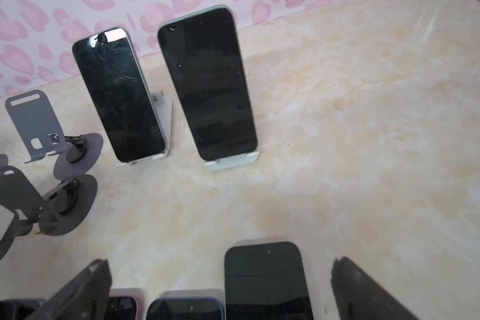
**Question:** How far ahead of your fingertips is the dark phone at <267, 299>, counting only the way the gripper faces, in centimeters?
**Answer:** 5.5

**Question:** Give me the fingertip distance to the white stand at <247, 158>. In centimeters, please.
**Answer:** 18.5

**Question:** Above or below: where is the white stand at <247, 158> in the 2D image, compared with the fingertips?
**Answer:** above

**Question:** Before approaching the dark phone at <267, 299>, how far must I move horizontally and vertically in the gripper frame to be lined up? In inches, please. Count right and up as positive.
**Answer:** [1.6, -4.2]

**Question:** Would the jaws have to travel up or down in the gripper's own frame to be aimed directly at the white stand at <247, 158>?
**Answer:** down

